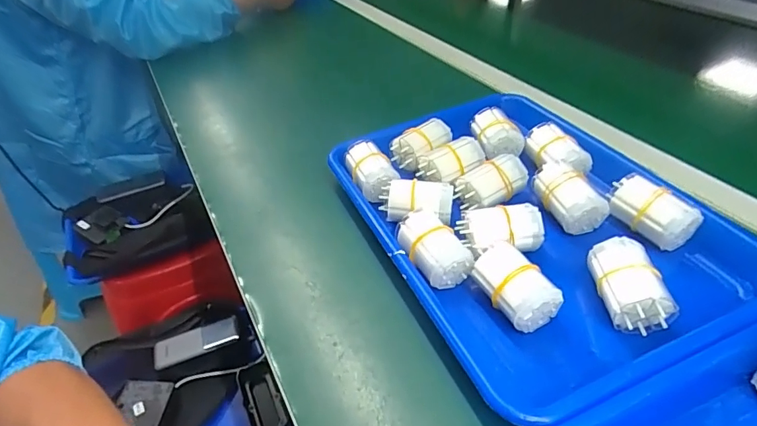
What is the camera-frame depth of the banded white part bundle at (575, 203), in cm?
40.1
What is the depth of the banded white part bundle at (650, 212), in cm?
37.7
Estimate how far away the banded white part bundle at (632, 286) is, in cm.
32.8
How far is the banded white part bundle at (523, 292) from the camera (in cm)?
33.6
